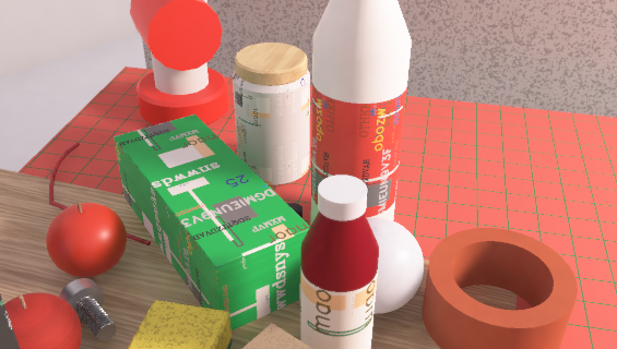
The estimated depth of the bolt located at (90, 307) from the camera is 50.2cm.
Of the box located at (213, 218) and the bottle located at (340, 275), the one farther from the camera is the box.
The z-distance from the camera to the spot at pixel (138, 299) is 53.8cm.
For the spot at pixel (301, 116) versus the spot at pixel (19, 135), the deeper object is the spot at pixel (19, 135).
Judging by eye, the jar located at (273, 111) is 61.6cm from the camera.
Looking through the camera, the spot at pixel (81, 240) is about 52.5cm away.
From where the picture was taken, the spot at pixel (32, 240) is about 59.9cm away.
From where the picture was taken, the spot at pixel (389, 187) is about 55.9cm away.
